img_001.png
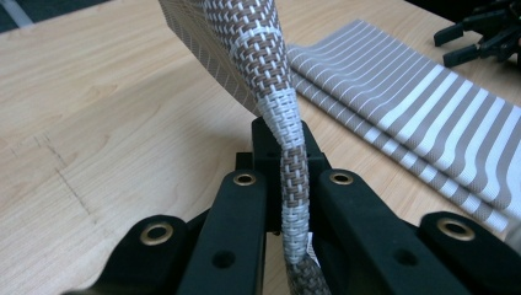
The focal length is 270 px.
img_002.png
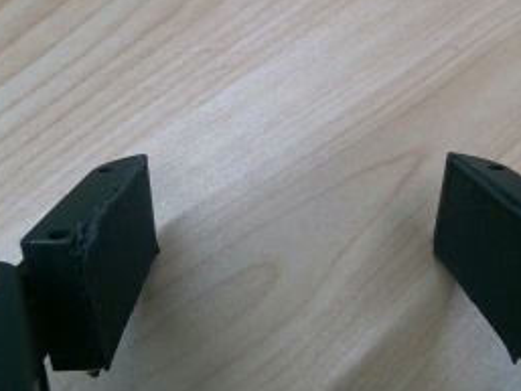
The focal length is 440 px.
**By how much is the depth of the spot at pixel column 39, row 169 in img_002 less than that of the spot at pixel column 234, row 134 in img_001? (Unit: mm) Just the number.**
175

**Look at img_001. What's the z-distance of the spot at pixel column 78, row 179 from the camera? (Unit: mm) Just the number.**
252

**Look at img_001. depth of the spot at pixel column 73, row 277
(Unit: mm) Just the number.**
207

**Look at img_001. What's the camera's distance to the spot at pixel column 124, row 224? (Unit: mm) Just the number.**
234

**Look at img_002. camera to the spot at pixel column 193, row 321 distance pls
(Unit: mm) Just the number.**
114

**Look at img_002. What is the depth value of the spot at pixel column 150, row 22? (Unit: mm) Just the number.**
152

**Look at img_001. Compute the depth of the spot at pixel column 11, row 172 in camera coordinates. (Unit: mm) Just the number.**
250

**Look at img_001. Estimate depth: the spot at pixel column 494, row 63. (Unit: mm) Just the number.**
440

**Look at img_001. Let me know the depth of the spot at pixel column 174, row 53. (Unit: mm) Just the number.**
378

